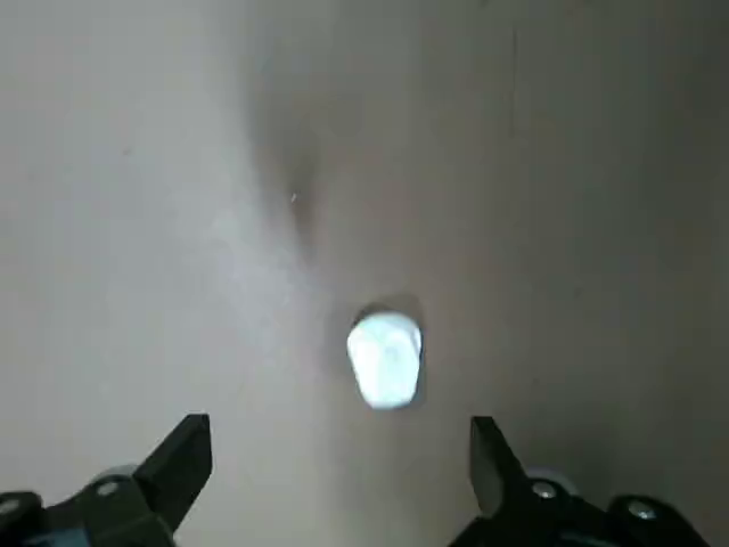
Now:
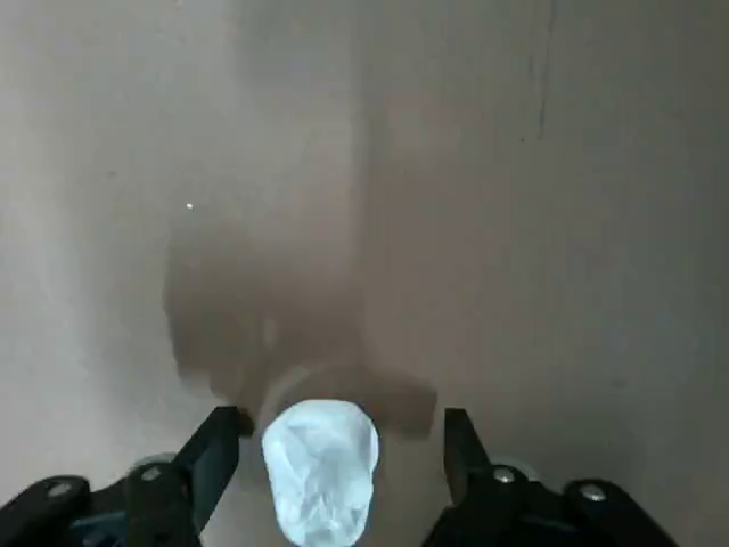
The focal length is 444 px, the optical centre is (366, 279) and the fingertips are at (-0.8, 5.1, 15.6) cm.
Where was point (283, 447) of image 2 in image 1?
[362, 344]
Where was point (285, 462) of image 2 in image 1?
[364, 353]
